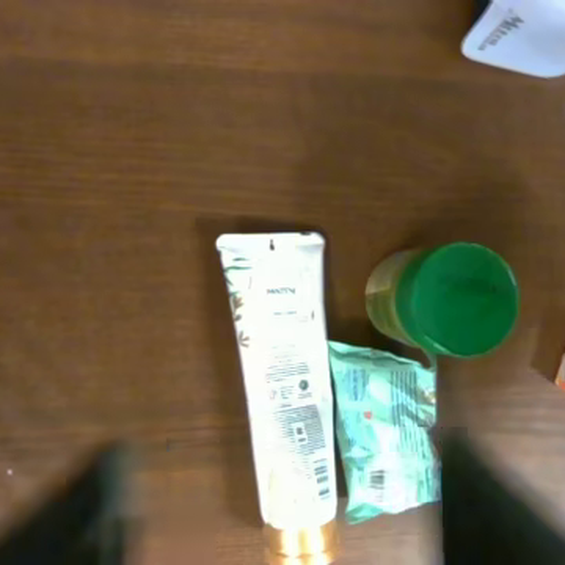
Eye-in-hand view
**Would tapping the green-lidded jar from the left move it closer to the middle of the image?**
no

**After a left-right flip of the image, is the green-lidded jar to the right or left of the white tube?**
left

